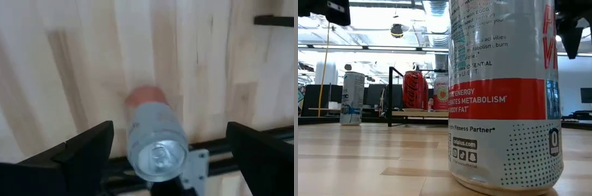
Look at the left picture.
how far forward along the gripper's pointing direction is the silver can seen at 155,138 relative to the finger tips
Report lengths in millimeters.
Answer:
Around 49 mm.
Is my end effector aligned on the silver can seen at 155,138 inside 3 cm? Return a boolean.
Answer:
False
